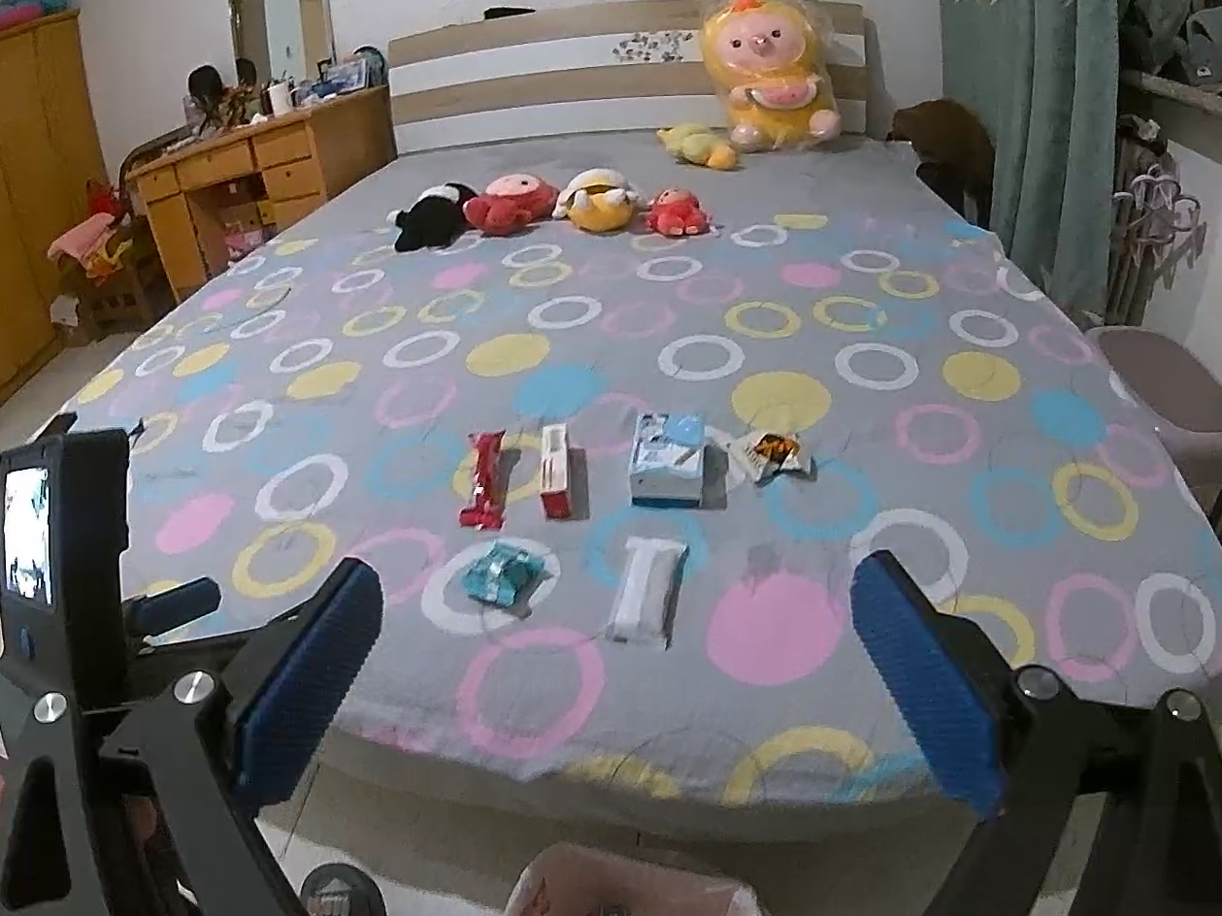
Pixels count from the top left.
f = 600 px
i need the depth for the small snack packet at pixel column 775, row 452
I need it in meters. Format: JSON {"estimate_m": 0.549}
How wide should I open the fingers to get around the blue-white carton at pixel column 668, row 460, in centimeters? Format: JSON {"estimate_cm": 6.4}
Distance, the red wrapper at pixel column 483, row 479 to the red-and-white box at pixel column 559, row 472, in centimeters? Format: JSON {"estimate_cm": 7.4}
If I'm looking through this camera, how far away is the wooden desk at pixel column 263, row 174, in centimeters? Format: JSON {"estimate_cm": 182.1}
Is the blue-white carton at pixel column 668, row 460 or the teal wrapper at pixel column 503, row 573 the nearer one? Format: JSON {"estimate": "teal wrapper"}
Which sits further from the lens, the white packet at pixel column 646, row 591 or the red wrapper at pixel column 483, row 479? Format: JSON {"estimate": "red wrapper"}
